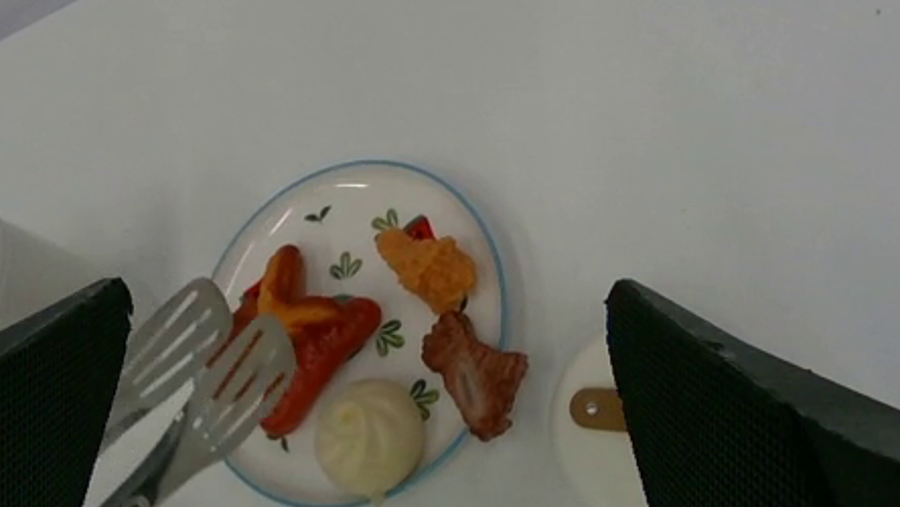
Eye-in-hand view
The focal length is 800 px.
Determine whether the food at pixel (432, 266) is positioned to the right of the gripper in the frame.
yep

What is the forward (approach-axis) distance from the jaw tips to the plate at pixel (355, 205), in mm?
approximately 232 millimeters

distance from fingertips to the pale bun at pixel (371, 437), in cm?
approximately 26.7 centimeters

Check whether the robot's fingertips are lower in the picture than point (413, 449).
nope

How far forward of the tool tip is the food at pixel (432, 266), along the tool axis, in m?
approximately 0.156 meters

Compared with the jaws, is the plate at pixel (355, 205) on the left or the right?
left

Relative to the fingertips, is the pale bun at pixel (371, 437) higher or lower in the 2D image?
lower

